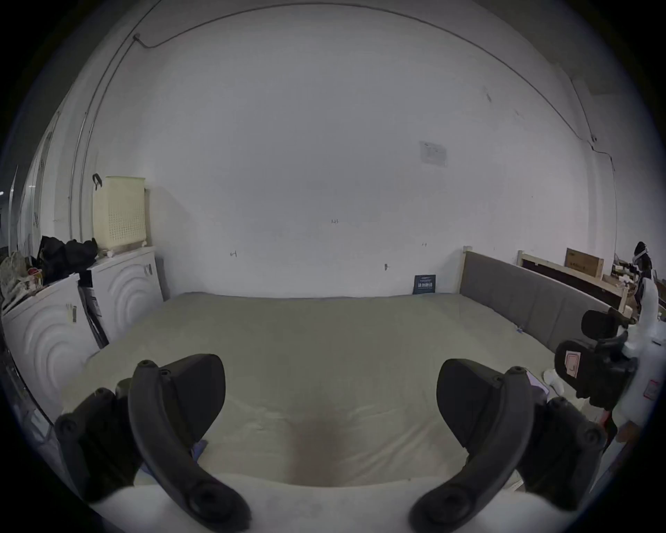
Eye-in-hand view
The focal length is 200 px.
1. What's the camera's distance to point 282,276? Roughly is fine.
I'd say 119 cm.
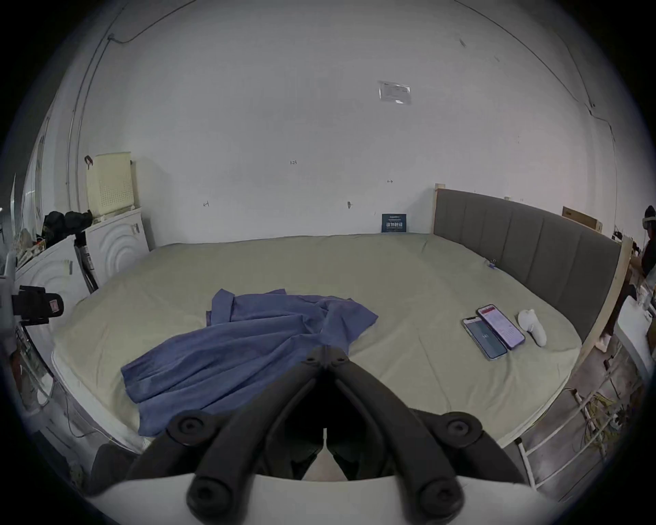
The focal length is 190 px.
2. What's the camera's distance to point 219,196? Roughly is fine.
I'd say 111 cm.
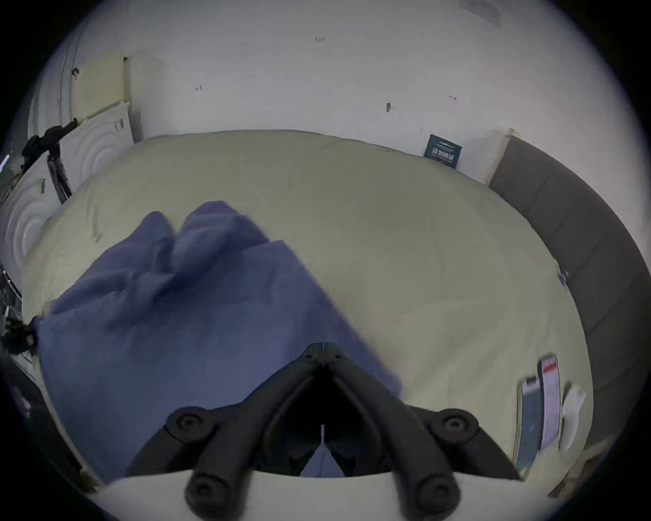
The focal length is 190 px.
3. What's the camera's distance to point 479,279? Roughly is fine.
I'd say 23 cm.
